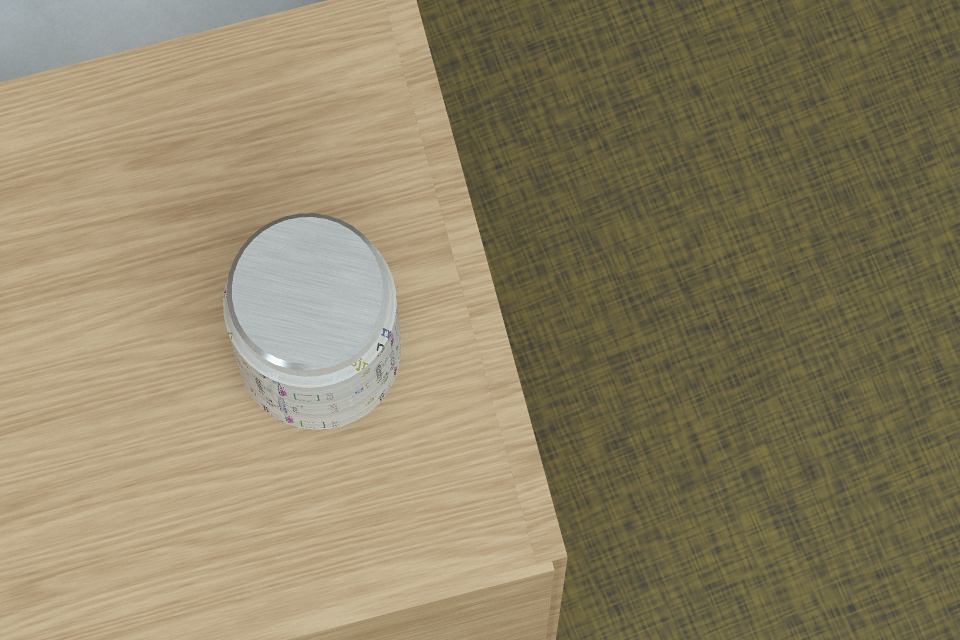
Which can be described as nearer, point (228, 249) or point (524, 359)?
point (228, 249)

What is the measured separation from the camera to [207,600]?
4.682 feet

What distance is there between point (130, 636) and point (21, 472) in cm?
7.8

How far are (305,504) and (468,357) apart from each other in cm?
8.7

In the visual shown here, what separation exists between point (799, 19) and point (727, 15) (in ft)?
0.13

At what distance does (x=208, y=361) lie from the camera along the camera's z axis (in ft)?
4.75

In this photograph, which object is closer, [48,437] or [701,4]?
[48,437]

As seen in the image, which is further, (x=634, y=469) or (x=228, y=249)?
(x=634, y=469)

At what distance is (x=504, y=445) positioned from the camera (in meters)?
1.44

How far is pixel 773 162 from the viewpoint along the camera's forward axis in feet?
6.40

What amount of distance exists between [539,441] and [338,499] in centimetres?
48.8

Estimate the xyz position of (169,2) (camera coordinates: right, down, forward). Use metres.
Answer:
(-0.138, -0.141, 1.637)

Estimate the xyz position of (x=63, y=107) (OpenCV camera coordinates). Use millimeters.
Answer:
(-167, -85, 1472)

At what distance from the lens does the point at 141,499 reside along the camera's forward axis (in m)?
1.44

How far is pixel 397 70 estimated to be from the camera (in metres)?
1.48

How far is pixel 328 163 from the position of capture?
146.6cm

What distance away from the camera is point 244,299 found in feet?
4.41
